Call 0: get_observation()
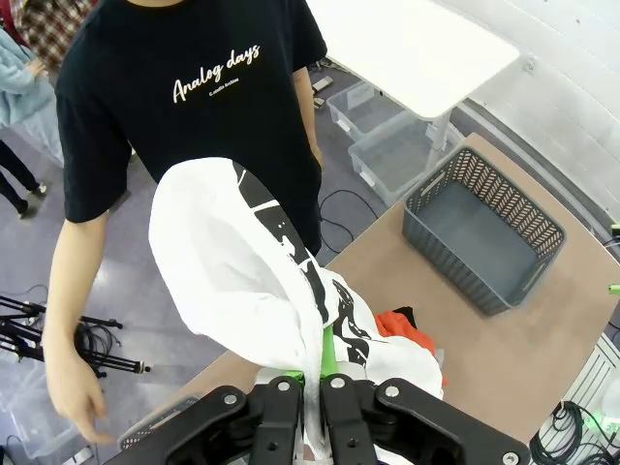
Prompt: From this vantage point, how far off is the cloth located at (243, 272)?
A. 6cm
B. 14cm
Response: B

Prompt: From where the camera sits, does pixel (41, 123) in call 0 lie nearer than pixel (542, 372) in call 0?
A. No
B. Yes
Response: A

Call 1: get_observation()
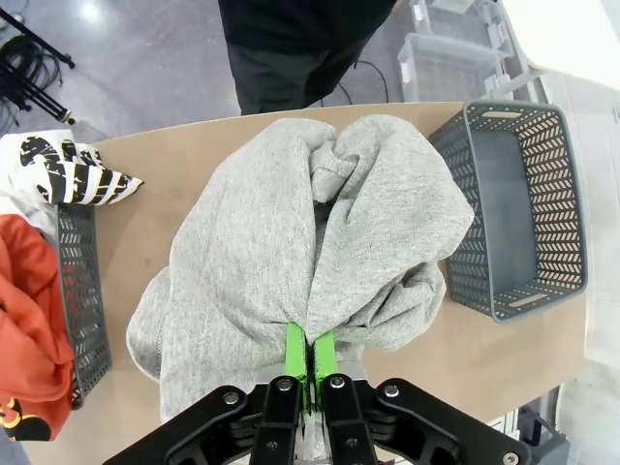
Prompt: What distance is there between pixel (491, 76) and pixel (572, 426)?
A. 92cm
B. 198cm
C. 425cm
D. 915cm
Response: B

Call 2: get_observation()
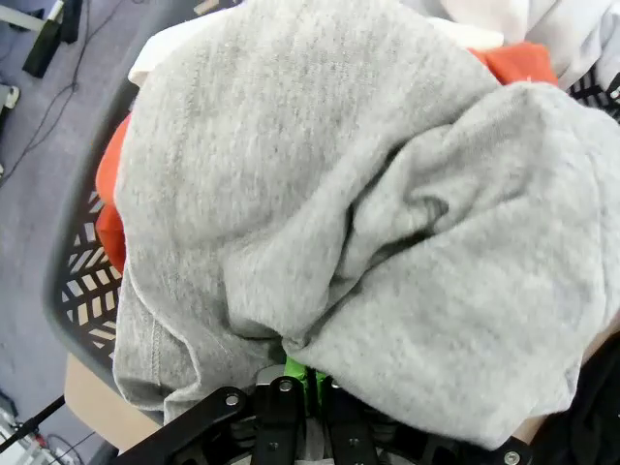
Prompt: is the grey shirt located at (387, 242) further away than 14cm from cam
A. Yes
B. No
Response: B

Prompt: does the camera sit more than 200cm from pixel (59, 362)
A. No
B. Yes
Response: A

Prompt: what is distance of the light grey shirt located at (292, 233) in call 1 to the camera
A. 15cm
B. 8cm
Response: A

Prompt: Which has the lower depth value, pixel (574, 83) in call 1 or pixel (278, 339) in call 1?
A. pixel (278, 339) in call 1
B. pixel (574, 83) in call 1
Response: A

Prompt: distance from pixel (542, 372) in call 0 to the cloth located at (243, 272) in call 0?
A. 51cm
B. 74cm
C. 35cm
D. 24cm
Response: B

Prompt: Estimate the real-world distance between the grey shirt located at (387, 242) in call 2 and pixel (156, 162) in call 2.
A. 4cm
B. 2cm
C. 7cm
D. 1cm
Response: C

